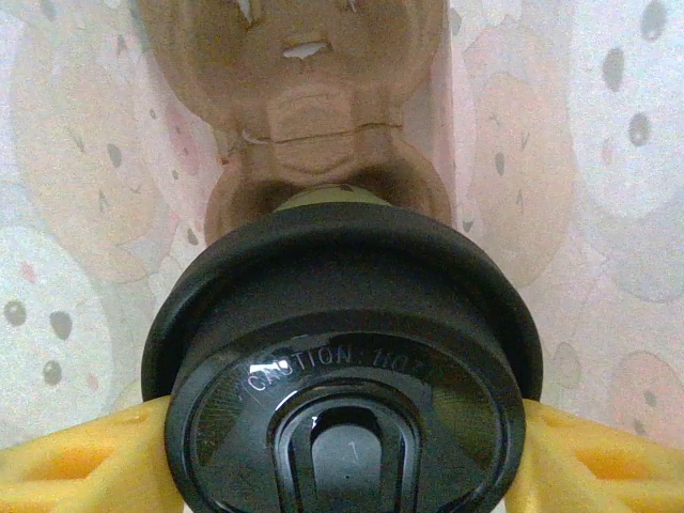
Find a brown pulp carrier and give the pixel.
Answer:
(311,119)

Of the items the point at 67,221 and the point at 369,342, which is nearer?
the point at 369,342

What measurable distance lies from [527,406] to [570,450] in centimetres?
1.8

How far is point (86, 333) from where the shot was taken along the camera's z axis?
0.105m

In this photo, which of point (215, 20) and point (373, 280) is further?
point (215, 20)

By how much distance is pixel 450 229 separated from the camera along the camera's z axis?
0.085 m

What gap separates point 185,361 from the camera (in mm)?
75

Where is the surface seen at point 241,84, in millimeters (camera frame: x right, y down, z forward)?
(-41, -72, 171)

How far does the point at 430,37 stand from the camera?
0.149m

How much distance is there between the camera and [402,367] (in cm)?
7.0

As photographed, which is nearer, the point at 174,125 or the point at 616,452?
the point at 616,452

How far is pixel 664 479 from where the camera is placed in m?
0.063

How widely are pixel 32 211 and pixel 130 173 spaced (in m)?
0.044

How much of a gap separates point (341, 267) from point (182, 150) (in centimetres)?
12.1

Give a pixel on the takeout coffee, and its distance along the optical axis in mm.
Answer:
(342, 354), 69 mm

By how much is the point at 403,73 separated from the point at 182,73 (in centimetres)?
8.3

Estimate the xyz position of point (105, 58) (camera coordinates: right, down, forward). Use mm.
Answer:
(-70, -60, 124)

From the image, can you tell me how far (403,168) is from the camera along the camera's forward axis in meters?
0.175

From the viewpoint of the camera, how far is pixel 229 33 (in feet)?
0.542
